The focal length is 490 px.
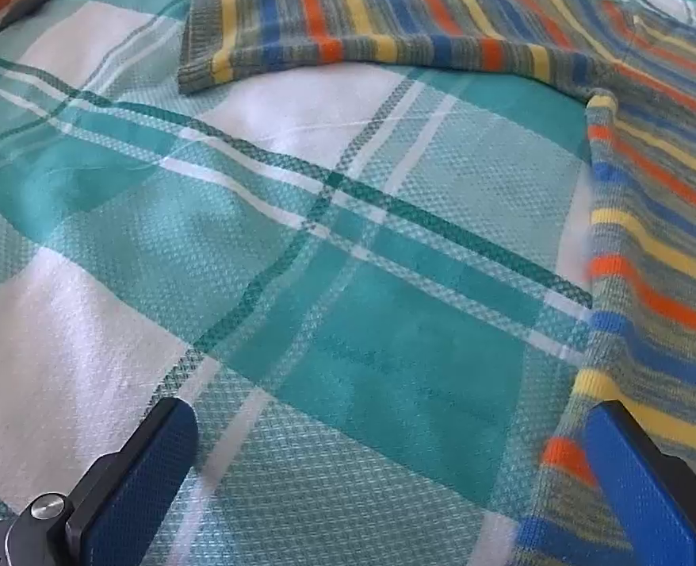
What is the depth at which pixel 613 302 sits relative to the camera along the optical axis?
158mm

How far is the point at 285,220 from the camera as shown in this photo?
0.179 m

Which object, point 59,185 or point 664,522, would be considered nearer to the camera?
point 664,522

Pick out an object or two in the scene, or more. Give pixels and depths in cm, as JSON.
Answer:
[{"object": "teal plaid bedspread", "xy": [268, 279], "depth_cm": 16.2}]

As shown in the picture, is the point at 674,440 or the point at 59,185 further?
the point at 59,185

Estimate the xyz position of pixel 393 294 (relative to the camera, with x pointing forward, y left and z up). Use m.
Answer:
(0.164, -0.015, -0.004)

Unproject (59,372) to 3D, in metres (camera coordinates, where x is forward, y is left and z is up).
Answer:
(0.127, 0.087, -0.027)

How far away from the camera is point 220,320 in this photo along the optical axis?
5.84 inches

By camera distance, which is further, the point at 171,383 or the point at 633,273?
the point at 633,273

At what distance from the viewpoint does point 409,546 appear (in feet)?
0.374

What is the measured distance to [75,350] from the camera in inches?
5.18

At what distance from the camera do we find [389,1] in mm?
270

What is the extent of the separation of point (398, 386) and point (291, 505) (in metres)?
0.048

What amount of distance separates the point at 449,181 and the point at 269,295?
8.7 cm

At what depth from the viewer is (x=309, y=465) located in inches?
4.85

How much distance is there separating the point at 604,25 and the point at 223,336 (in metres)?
0.339

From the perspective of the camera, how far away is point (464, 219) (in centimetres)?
18.2

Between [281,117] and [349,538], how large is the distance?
6.71 inches
